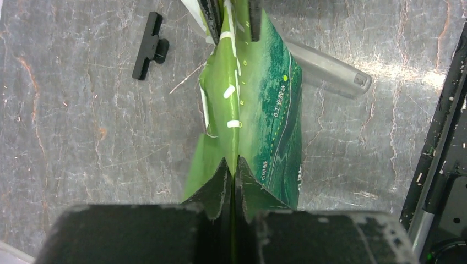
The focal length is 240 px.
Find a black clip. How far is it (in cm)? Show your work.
Position in the image: (155, 46)
Endpoints: (141, 44), (167, 51)
Size in pixels = sqrt((167 - 141)^2 + (51 - 44)^2) = 27 px
Actual size: about 4.1 cm
Distance = focal length * actual size / size in pixels = 240 * 4.1 / 27 = 36.4 cm
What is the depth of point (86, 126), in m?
0.390
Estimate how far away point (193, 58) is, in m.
0.340
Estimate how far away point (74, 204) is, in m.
0.402
